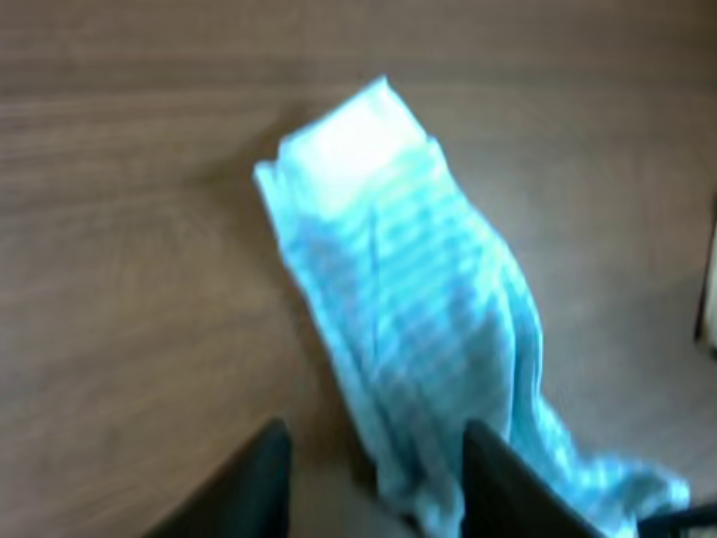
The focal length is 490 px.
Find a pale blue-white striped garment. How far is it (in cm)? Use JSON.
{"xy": [404, 268], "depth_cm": 22.5}
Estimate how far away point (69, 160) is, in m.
0.17
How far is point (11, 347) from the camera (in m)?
0.16
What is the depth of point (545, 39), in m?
0.31
